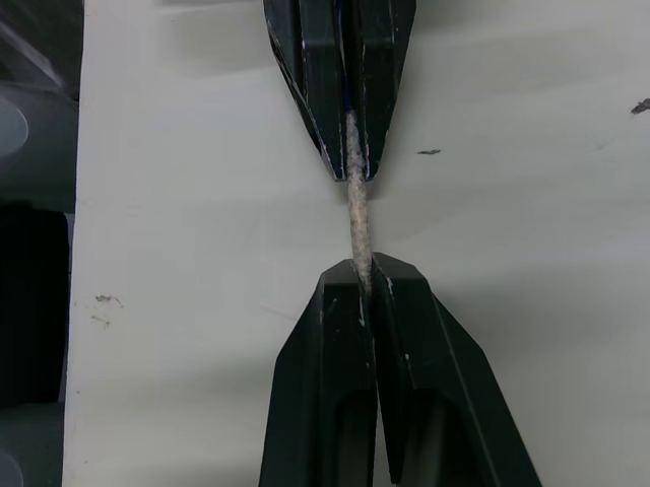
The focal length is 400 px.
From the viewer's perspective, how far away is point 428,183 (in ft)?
0.35

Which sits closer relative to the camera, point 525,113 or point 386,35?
point 386,35

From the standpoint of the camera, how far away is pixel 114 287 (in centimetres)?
10.6

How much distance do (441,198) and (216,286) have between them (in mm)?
64

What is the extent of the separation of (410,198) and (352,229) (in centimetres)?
1.9

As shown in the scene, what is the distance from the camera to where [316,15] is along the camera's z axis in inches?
3.36

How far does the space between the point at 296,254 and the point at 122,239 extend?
49mm

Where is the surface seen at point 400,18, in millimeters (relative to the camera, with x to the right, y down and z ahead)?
(17, -49, 88)

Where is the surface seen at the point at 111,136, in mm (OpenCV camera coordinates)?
(-64, -31, 118)

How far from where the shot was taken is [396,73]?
8.8 cm

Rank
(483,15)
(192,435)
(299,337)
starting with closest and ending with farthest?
(299,337) < (192,435) < (483,15)

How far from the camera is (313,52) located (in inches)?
3.37

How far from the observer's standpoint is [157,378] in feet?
0.32

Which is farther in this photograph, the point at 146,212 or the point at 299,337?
the point at 146,212

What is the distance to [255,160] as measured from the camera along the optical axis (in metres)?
0.11

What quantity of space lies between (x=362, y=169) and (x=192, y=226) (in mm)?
50

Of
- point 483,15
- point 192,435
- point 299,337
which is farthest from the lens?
point 483,15

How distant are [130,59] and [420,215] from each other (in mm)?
102

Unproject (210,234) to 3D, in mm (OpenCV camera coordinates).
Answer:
(-31, -2, 108)

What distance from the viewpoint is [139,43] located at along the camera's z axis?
125 millimetres

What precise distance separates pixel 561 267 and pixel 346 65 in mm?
73

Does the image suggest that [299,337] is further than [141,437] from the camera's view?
No

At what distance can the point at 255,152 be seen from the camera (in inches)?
4.48
